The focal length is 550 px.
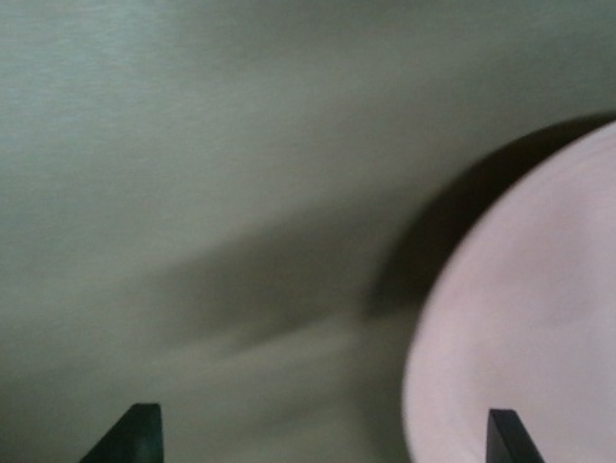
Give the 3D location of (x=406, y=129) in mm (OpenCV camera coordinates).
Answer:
(32, -33, 176)

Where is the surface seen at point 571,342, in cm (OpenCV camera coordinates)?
(10.0, 4.2, 19.9)

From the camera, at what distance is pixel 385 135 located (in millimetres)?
177

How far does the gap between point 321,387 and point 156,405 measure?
73 millimetres

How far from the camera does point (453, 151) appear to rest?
7.04 inches

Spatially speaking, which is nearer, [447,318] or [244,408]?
[447,318]

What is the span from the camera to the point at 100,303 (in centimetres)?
19.6

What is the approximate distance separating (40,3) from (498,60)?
0.450 feet

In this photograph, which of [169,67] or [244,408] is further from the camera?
[244,408]

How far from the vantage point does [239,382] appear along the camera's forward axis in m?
0.208

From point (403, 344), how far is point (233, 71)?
113 mm

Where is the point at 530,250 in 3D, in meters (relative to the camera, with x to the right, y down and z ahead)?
(0.078, 0.007, 0.185)

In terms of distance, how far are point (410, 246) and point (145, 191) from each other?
90 mm

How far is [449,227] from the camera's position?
18.8 centimetres

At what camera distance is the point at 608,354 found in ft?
0.660

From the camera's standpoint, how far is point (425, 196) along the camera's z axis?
0.604 feet

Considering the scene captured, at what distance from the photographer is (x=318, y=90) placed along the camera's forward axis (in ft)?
0.564

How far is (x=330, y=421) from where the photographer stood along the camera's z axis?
21.5cm

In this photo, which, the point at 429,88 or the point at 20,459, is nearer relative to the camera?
the point at 429,88

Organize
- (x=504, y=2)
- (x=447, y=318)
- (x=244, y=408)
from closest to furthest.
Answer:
(x=504, y=2), (x=447, y=318), (x=244, y=408)

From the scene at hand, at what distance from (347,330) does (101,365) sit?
89 mm

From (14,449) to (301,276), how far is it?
0.421 ft

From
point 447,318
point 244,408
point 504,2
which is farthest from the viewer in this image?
point 244,408
